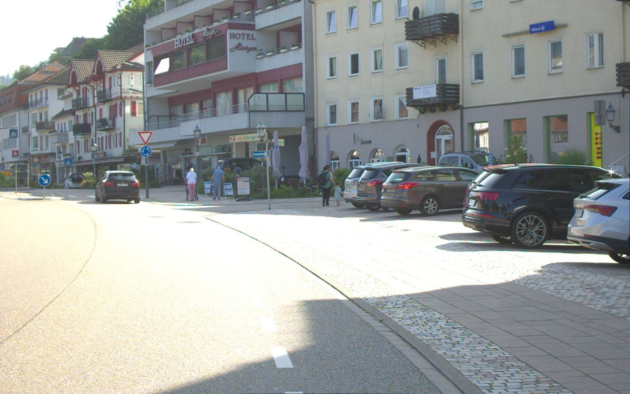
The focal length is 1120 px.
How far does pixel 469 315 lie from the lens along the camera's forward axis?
12268mm

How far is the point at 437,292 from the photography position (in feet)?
48.4

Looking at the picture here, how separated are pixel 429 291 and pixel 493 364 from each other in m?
5.48

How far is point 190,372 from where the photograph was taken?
885 cm

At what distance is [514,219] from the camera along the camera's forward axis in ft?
73.2

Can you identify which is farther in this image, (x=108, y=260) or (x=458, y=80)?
(x=458, y=80)

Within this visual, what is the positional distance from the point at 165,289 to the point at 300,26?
209ft

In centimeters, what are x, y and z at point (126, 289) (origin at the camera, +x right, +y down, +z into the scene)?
(-251, 129, 1515)

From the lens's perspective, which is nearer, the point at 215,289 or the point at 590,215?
the point at 215,289

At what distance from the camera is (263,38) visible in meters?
79.0

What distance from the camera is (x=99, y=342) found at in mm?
10442

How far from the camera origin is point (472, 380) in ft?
28.2

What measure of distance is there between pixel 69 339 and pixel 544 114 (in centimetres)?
4571

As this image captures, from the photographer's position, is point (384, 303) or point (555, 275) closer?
point (384, 303)

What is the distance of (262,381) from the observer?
860 cm

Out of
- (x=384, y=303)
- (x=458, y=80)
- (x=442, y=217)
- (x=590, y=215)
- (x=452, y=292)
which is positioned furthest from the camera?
(x=458, y=80)

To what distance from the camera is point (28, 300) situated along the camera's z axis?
14.0m

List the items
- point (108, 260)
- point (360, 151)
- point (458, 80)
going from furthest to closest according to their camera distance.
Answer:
point (360, 151), point (458, 80), point (108, 260)

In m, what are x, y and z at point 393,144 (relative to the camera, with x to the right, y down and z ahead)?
(4.65, -2.74, 64.54)

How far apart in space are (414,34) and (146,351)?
54.3 m

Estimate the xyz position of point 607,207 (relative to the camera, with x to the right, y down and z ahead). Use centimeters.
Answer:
(459, 23, 1748)

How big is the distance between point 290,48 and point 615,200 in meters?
58.8

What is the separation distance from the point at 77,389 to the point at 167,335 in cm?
274
